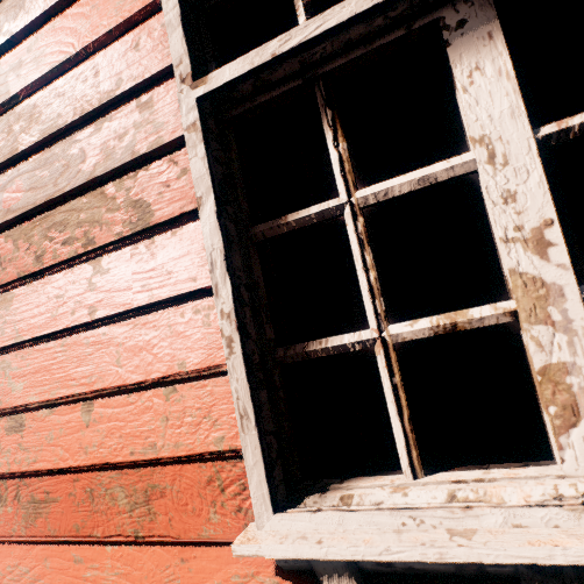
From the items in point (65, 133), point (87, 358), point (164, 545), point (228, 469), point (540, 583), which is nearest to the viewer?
point (540, 583)

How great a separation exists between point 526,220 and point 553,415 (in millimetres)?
391

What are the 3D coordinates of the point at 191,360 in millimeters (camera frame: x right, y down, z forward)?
(-270, 185, 997)

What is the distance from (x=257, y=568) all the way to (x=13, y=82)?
5.73 ft

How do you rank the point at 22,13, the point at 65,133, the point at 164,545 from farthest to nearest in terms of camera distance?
the point at 22,13
the point at 65,133
the point at 164,545

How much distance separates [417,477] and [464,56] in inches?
36.6

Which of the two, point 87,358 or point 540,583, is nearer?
point 540,583

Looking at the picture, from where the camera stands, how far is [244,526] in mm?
912

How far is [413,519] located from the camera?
2.40 feet

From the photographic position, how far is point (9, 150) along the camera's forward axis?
1.33 m

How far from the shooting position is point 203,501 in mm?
969

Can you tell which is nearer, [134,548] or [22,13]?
[134,548]

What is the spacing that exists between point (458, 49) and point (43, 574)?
189 centimetres

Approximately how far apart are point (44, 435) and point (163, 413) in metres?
0.50

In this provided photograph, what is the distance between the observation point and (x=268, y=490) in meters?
0.86

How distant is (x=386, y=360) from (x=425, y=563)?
1.31 feet

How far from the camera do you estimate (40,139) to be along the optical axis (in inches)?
50.0

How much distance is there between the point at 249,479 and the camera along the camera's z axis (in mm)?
874

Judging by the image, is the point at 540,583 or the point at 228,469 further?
the point at 228,469

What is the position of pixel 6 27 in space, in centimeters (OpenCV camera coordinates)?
(-103, -95, 138)

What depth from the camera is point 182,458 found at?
998 millimetres

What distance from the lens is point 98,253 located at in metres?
1.16

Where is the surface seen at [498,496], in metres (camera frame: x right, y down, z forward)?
(0.40, 0.40, 0.71)
